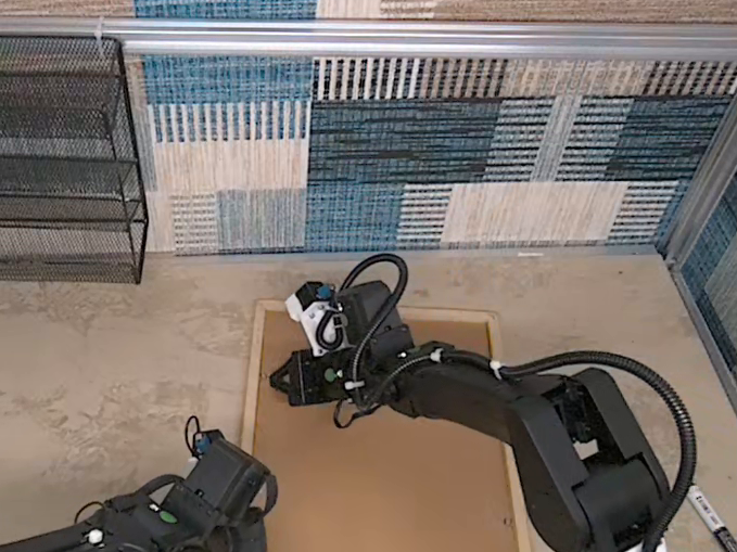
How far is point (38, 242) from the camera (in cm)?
124.0
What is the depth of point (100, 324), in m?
1.161
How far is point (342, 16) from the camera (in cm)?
98.1
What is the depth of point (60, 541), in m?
0.572
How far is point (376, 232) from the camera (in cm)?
125.5
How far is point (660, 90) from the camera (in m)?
1.075
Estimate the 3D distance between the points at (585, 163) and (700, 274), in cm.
25.2
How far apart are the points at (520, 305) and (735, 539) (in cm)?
41.0
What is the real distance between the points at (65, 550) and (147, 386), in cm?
53.2
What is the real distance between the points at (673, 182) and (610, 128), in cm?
15.4
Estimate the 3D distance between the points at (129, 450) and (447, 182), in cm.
59.0
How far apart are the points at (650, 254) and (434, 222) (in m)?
0.338
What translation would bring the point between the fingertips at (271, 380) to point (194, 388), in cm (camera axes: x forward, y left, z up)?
2.4, 10.2, -1.3
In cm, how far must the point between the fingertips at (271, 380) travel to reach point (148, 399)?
16.4
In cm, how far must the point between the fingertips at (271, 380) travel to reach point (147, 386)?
16.7
